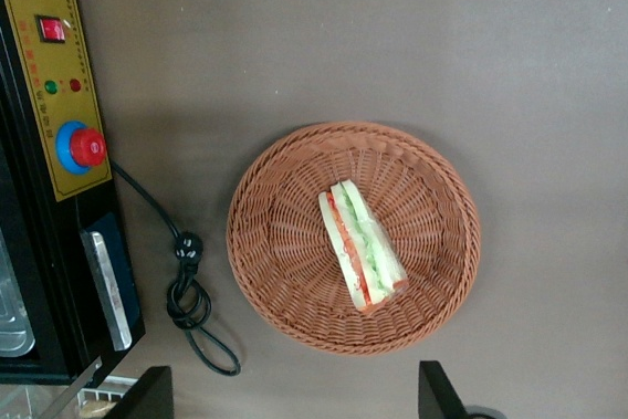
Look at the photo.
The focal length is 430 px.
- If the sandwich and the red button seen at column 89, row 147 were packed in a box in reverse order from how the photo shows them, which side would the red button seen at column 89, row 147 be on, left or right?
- right
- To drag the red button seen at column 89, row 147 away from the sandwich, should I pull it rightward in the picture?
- no
